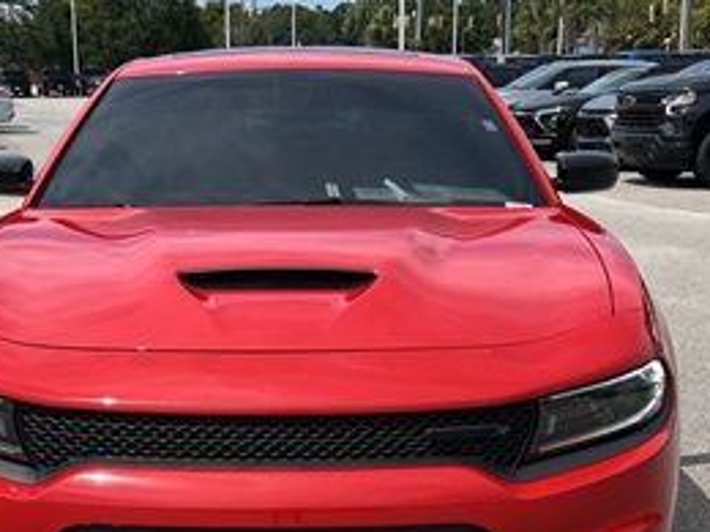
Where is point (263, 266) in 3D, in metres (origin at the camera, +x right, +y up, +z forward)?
(-0.21, 0.00, 3.02)

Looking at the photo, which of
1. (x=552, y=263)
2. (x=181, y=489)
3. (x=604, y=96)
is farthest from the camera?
(x=604, y=96)

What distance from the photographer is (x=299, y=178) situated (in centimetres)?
401

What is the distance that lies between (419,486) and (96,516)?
0.65m

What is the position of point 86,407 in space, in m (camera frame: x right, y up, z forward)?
(-0.55, -0.29, 2.64)

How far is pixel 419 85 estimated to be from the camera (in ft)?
14.8

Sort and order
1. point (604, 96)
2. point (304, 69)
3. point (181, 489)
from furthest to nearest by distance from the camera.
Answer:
1. point (604, 96)
2. point (304, 69)
3. point (181, 489)

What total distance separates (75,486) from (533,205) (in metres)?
1.85

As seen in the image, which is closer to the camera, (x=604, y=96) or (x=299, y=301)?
(x=299, y=301)

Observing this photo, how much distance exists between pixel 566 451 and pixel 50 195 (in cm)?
196

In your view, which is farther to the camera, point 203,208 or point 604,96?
point 604,96

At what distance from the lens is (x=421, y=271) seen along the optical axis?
3.10 metres

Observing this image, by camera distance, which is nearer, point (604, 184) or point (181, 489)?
point (181, 489)

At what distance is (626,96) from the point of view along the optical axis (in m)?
18.2

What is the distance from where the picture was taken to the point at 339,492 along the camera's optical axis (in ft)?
8.44

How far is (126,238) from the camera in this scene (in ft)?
11.1

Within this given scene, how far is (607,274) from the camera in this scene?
322cm

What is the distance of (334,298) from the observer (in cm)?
292

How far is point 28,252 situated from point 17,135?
94.4 ft

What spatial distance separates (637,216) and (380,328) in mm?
11596

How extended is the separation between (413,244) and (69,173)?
135 cm

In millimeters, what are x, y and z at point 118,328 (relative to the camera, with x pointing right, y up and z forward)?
(-506, -134, 2796)

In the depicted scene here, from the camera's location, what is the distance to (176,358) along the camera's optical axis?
2.70 meters
